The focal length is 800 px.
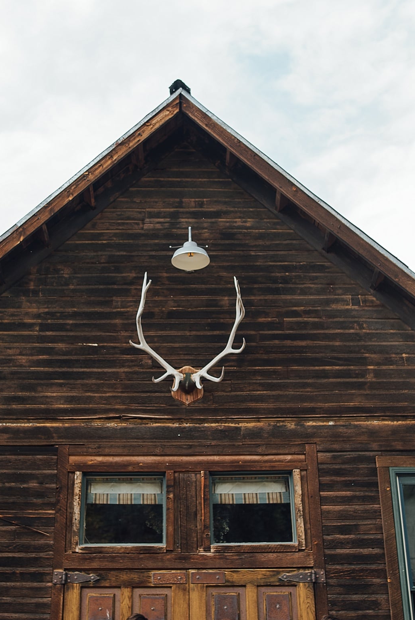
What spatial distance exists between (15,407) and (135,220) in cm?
258

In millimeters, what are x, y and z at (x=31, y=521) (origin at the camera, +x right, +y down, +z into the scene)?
(-1781, 2146, 8029)

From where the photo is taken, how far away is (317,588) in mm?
7914

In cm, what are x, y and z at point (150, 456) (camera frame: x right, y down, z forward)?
(-60, 152, 829)

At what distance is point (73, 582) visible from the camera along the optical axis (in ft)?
25.7

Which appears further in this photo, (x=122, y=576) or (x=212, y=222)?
(x=212, y=222)

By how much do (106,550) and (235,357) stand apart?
241 centimetres

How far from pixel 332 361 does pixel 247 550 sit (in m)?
2.19

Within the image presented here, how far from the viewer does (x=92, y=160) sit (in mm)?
8695

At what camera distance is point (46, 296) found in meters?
8.87

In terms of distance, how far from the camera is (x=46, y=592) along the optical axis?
7.83 metres

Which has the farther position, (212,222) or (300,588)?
(212,222)

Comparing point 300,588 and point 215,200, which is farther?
point 215,200

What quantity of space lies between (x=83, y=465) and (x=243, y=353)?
2.08 m

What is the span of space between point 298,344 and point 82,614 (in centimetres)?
357

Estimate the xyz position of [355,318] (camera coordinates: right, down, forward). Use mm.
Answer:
(1642, 90, 8938)

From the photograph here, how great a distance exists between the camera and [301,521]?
818 cm

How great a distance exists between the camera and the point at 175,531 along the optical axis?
8.05 metres

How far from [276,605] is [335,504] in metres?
1.15

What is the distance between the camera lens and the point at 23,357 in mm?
8598

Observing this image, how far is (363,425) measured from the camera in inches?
335
